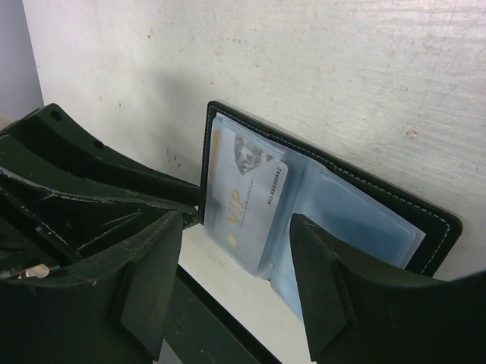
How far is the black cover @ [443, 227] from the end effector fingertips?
About 89 mm.
